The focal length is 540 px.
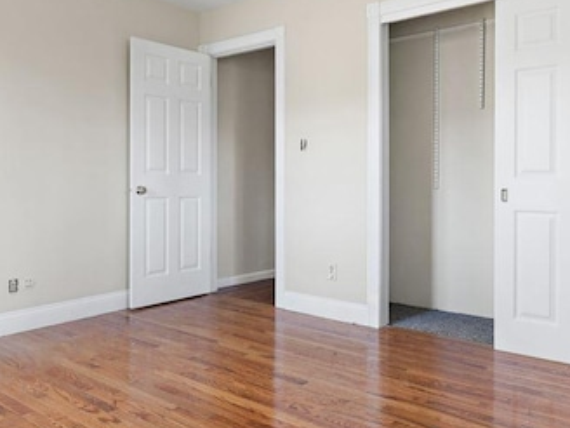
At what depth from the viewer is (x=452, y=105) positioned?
177 inches

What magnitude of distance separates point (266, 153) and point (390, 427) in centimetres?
394

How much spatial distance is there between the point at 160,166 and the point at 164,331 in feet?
5.02

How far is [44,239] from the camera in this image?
4123mm

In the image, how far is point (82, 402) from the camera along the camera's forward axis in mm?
2737

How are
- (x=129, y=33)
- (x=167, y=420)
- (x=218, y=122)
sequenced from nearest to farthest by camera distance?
(x=167, y=420) → (x=129, y=33) → (x=218, y=122)

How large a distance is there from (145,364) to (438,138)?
294cm

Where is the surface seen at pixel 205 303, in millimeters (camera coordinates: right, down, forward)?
(-712, 794, 4913)

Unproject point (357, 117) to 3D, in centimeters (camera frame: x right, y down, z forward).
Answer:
(57, -76, 424)

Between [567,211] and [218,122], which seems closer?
[567,211]

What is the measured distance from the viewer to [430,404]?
2752 millimetres

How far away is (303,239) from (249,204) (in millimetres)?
1373

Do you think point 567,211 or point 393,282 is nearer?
point 567,211

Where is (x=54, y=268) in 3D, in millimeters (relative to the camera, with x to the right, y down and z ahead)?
(-1787, 418, 4195)

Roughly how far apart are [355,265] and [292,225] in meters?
0.68

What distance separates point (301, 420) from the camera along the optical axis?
2562 millimetres

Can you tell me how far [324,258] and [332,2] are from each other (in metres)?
2.08

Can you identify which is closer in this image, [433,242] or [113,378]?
[113,378]

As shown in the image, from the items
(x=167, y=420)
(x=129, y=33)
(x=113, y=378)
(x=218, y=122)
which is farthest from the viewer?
(x=218, y=122)

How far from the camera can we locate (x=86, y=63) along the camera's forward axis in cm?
433

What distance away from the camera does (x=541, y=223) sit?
3.43 m

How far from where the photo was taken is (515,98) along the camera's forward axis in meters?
3.48

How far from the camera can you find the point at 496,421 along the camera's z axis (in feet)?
8.43
